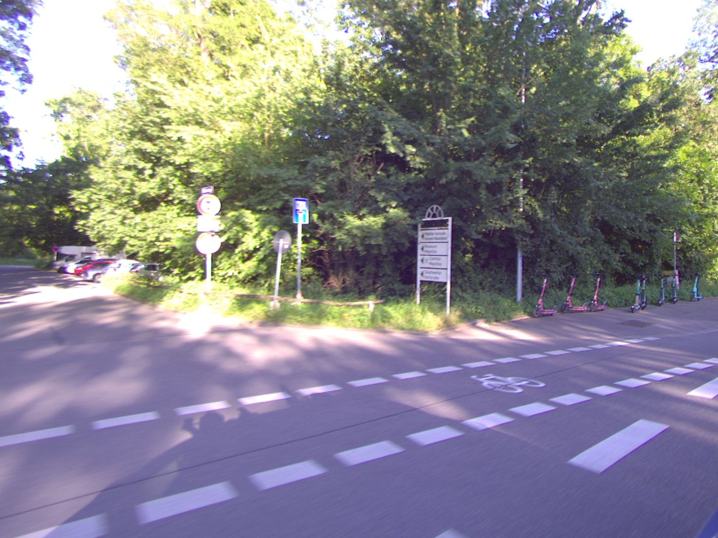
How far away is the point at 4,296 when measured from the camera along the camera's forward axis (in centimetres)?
1966

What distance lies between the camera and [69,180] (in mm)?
49523

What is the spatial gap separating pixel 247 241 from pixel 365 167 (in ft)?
14.6

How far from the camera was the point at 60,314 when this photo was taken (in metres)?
13.1

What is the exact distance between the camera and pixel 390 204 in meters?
12.4

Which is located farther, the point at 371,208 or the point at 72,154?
the point at 72,154

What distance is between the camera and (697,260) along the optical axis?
78.7 feet

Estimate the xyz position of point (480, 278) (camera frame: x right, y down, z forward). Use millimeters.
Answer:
(3617, 278, 13420)

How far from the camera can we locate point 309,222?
567 inches

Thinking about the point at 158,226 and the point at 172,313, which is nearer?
the point at 172,313

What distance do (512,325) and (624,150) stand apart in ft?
22.4

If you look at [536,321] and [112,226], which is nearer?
[536,321]

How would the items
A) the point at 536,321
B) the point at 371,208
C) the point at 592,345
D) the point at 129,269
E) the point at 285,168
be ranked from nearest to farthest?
1. the point at 592,345
2. the point at 536,321
3. the point at 371,208
4. the point at 285,168
5. the point at 129,269

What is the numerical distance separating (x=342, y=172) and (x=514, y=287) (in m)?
6.22

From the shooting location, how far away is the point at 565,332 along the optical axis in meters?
10.2

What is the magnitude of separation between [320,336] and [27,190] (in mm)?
43991

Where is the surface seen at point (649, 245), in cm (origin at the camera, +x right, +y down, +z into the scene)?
(1333, -102, 2021)

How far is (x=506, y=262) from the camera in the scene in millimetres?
13987

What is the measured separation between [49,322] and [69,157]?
47.0 metres

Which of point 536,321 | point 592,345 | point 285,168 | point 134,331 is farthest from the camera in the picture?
point 285,168

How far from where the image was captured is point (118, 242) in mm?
18510

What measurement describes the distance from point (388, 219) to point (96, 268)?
26.0 m

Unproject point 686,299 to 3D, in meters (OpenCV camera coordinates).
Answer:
(13.84, 1.26, 18.61)
